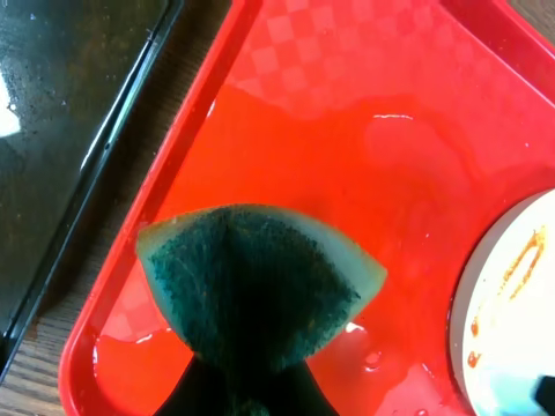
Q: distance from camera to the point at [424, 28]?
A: 218 mm or so.
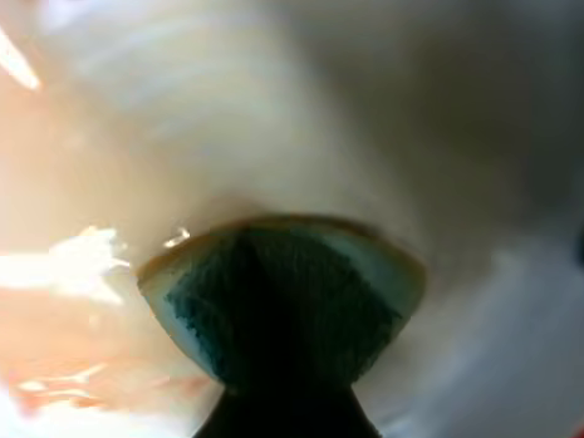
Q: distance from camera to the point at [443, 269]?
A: 95 mm or so.
